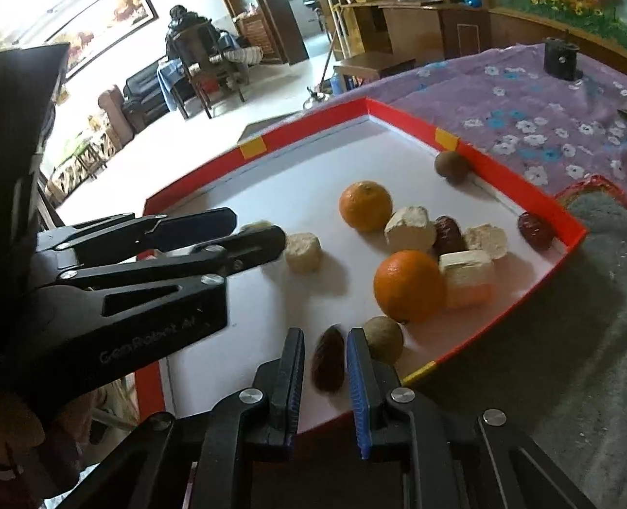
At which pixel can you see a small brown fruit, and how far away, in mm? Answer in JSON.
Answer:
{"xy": [383, 339], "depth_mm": 125}

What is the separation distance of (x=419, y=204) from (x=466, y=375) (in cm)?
12.1

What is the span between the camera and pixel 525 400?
0.106 m

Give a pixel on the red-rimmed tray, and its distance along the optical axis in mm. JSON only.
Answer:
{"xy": [439, 332], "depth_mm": 137}

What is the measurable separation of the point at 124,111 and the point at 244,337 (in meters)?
4.407

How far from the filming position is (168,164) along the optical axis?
2.277 meters

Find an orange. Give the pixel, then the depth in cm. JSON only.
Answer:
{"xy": [409, 285], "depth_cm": 12.5}

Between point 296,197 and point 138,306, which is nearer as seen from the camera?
point 138,306

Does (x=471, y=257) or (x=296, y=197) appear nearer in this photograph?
(x=471, y=257)

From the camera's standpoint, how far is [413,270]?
0.127 metres

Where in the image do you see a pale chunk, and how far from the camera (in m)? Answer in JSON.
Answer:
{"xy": [303, 251], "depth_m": 0.172}

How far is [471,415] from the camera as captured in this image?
0.112 meters

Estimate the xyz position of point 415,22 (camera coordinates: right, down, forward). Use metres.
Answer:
(0.505, -1.182, 1.109)

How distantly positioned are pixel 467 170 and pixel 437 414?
18.6cm

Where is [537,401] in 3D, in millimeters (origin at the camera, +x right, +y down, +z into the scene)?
(109, 71, 103)

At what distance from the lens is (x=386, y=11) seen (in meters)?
1.205

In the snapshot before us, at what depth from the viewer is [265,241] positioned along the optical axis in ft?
0.466

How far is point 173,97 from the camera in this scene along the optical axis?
9.393 feet

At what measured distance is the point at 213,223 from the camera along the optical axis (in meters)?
0.174

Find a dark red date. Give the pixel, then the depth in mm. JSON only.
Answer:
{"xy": [328, 365], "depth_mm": 135}

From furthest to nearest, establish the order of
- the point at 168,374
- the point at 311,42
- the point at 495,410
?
1. the point at 311,42
2. the point at 168,374
3. the point at 495,410

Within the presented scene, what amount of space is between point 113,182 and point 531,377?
3457mm
